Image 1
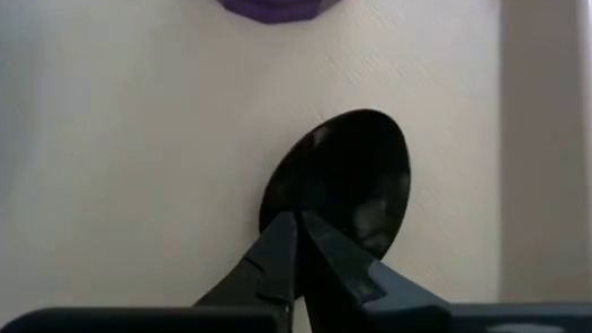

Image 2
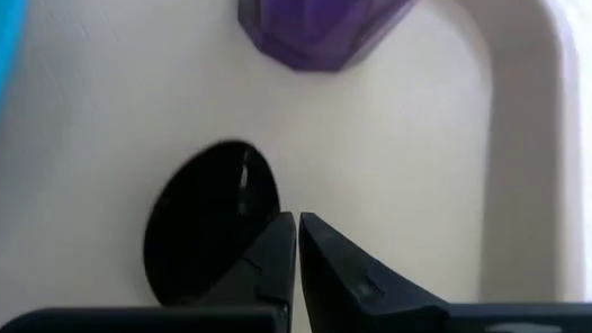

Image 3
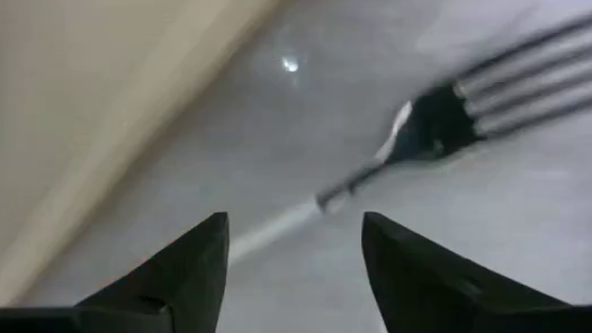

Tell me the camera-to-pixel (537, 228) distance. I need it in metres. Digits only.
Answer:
0.148
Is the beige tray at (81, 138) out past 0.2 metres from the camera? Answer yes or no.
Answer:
No
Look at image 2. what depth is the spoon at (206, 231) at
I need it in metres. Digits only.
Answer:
0.116
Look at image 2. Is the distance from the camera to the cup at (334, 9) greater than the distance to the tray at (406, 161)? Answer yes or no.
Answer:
No
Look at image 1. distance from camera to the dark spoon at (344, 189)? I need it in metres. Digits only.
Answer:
0.111
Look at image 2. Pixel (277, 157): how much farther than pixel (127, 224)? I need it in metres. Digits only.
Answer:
0.022
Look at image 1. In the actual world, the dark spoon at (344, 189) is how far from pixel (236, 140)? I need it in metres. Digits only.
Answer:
0.043
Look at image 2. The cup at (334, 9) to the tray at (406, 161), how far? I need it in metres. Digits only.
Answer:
0.072
